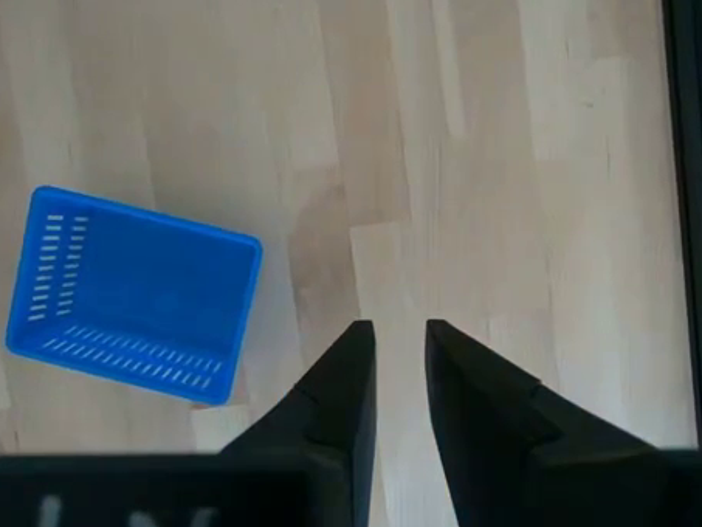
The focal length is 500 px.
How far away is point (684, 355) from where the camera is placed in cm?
36.3

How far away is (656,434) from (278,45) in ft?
1.289

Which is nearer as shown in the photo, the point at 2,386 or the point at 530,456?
the point at 530,456

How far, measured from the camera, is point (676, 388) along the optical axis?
36.5 cm

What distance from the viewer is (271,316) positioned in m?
0.370

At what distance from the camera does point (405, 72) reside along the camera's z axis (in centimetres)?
35.4

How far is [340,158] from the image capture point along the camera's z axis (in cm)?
36.0

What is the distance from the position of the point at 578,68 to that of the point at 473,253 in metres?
0.147

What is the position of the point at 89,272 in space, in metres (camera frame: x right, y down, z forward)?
(-0.195, 0.006, 0.371)

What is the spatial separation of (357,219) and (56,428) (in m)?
0.282

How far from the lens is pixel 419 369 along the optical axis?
14.54 inches

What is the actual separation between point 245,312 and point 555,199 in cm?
22.8

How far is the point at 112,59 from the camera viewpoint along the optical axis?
35.9cm

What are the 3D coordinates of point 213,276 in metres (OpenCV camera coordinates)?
(-0.101, 0.010, 0.369)

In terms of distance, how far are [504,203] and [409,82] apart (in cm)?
10.8

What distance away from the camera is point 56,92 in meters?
0.362

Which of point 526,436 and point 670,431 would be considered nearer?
point 526,436

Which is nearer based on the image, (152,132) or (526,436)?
(526,436)

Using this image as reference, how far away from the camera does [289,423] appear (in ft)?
0.208

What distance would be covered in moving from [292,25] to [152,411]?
0.995 ft

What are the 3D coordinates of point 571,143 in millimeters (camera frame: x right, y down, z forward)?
(154, -84, 354)
